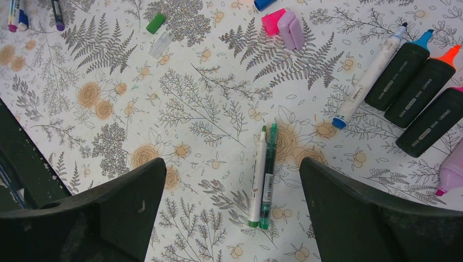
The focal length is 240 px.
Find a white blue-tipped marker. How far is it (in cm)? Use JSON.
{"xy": [369, 76], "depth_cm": 25.0}
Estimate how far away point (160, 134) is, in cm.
31.1
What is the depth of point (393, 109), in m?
0.241
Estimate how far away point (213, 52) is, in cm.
31.7
